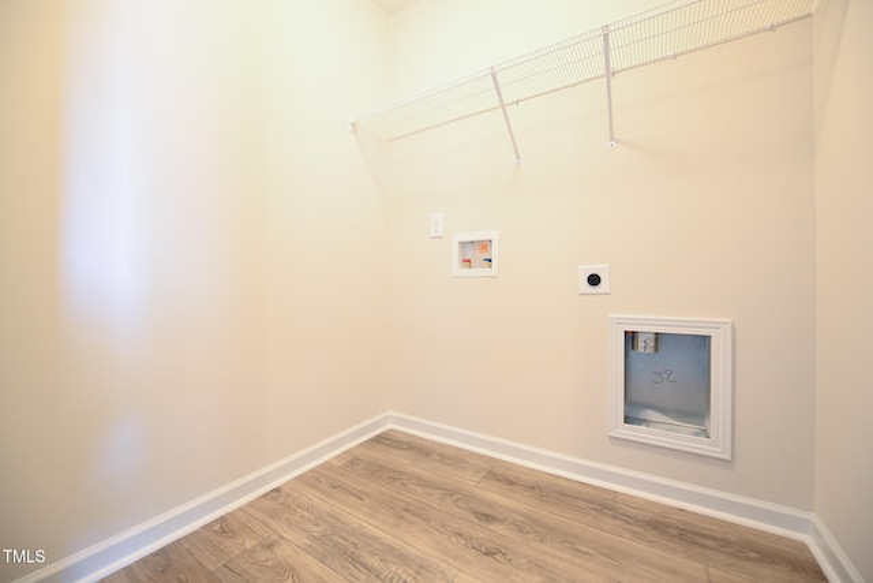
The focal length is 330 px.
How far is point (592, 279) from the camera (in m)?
1.44
